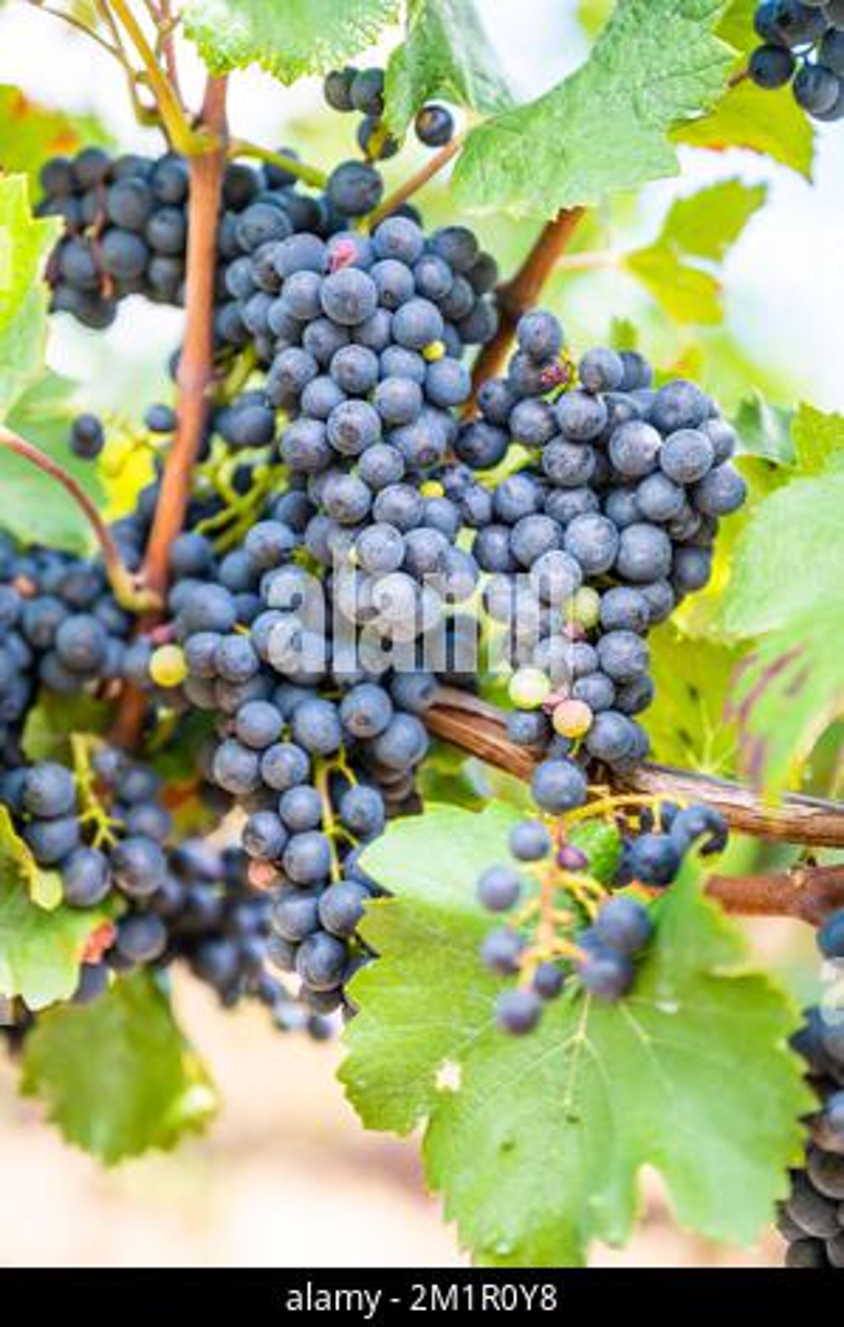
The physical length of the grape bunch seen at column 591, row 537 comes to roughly 116 mm.
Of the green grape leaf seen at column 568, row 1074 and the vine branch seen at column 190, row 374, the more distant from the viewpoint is the vine branch.
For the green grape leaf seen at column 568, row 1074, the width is 109 mm.
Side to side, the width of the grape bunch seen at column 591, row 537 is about 63 mm.
